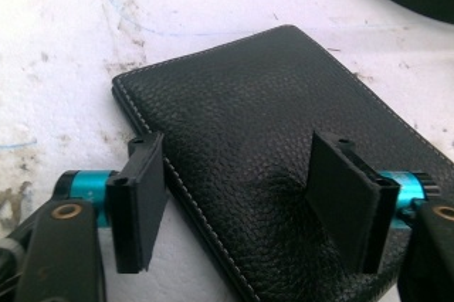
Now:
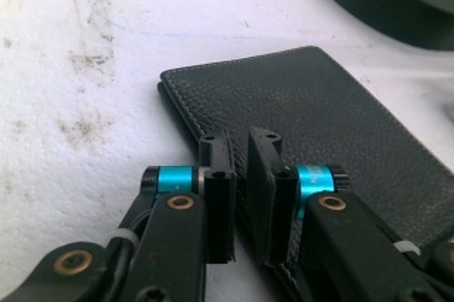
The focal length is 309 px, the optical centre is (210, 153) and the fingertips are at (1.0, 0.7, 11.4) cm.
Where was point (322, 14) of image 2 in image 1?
out of view
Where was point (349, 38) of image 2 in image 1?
[383, 22]
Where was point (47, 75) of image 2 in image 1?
[85, 86]
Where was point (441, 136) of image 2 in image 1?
out of view
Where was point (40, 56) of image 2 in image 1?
[76, 67]
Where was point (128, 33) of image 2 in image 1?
[158, 36]
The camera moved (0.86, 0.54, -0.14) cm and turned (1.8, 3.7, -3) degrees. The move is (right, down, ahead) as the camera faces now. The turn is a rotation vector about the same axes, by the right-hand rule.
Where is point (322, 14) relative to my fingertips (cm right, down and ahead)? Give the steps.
Same point in image 1: out of view, so can't triangulate
Depth ≈ 22.2 cm
Right of the camera ≈ 8.2 cm
Down from the camera ≈ -10.0 cm
Offset = (right, down, depth) - fingertips = (8.2, -10.0, 22.2) - (1.0, 0.7, 11.4) = (7.2, -10.7, 10.8) cm
Is that point where the fingertips would close? no
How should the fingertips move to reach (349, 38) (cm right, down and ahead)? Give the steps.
Same point in image 1: (383, 22)
Lens distortion: small
Without the rotation = (383, 22) rotated by (-1.8, -3.7, 3) degrees = (362, 46)
Parallax in x = 362 - 349 = 13 px
Pixels from centre = 362 - 210 = 152 px
Depth = (focal length * move right - pixels from centre * move ahead) / parallax = (309 * 0.86 - 152 * (-0.14)) / 13 = (265.74 - (-21.28)) / 13 = 287.02 / 13 = 22.1 cm
Right of the camera ≈ 10.1 cm
Down from the camera ≈ -8.3 cm
Offset = (right, down, depth) - fingertips = (10.1, -8.3, 22.1) - (1.0, 0.7, 11.4) = (9.1, -9.0, 10.7) cm
Is that point where the fingertips would close? no
